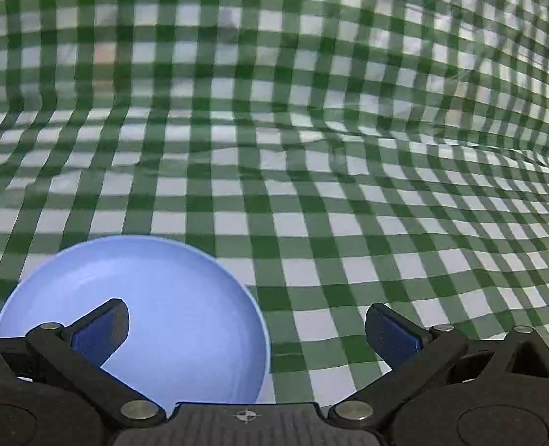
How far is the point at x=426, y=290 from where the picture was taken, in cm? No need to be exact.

about 34 centimeters

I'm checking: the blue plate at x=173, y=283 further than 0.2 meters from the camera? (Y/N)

Y

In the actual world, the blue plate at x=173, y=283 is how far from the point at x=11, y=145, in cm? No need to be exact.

about 33 centimeters

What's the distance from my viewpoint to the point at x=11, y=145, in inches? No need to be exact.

about 15 inches

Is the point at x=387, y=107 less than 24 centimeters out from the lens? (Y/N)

N

